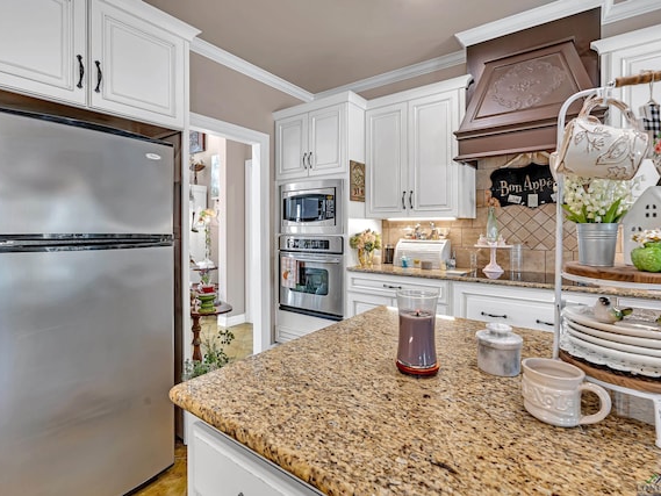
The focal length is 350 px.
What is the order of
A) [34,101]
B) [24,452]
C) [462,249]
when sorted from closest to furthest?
[24,452], [34,101], [462,249]

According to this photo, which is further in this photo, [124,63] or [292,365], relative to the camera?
[124,63]

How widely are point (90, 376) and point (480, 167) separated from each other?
3061 millimetres

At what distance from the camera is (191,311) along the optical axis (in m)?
2.46

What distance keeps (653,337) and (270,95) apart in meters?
3.42

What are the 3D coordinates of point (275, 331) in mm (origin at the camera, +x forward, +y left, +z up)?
(3533, 559, -853)

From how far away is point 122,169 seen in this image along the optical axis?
167cm

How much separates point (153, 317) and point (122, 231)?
47 cm

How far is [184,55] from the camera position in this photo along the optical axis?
2144mm

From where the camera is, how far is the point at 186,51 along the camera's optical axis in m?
2.16

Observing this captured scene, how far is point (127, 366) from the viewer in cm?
167

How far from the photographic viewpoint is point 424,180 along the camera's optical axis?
117 inches

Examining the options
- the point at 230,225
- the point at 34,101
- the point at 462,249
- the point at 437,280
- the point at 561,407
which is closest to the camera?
the point at 561,407

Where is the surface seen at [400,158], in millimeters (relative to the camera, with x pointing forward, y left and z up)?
(3096, -612, 789)

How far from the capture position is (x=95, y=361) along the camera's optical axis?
156cm

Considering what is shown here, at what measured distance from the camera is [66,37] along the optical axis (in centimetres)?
164

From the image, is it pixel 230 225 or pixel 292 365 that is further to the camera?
pixel 230 225

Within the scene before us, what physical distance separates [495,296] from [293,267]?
1769 millimetres

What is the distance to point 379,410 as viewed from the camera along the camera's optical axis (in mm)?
747

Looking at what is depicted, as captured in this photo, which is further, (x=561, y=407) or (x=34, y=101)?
(x=34, y=101)

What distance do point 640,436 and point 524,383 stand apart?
0.20 metres

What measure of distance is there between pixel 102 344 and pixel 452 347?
1.52m

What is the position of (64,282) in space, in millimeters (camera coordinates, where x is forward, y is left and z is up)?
(1459, 1146, -150)
